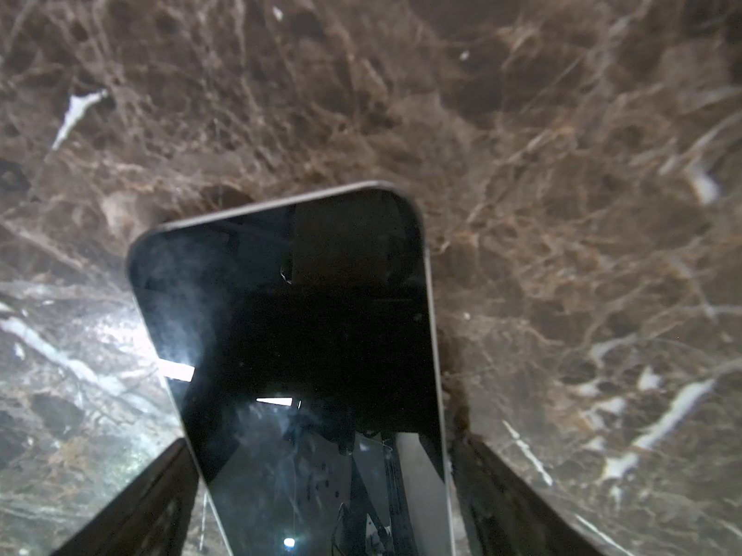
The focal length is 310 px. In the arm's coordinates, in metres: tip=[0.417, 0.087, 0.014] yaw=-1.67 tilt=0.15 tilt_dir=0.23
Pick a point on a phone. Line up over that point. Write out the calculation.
Phone: pixel (290, 337)
Spot straight below the gripper: (323, 453)
Error right in the picture ≈ -0.008 m
Error up in the picture ≈ 0.038 m
Picture right, in the arm's axes = (cos(yaw), sin(yaw)) = (cos(-1.67), sin(-1.67)) = (-0.099, -0.995)
Picture up, in the arm's axes = (-sin(yaw), cos(yaw)) = (0.995, -0.099)
Move = error right · picture right + error up · picture up = -0.008 · (-0.099, -0.995) + 0.038 · (0.995, -0.099) = (0.039, 0.004) m
New position = tip + move = (0.417, 0.087) + (0.039, 0.004) = (0.456, 0.091) m
Distance to move = √(0.039² + 0.004²) = 0.039 m
Lined up already (within 0.02 m)? 0.039 ≥ 0.02, so no
